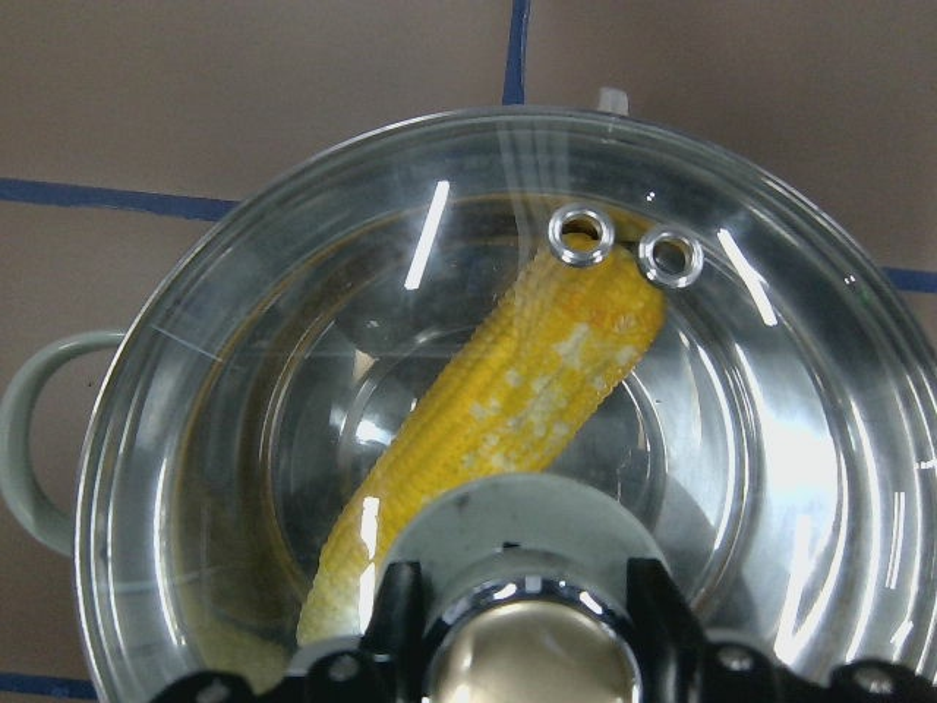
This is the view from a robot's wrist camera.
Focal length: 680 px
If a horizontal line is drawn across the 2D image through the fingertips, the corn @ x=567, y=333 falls above it.
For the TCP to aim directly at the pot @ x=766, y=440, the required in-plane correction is 10 cm right and 2 cm up.
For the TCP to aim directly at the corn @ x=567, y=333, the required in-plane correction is 2 cm right and 6 cm up.
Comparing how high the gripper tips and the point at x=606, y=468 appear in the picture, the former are lower.
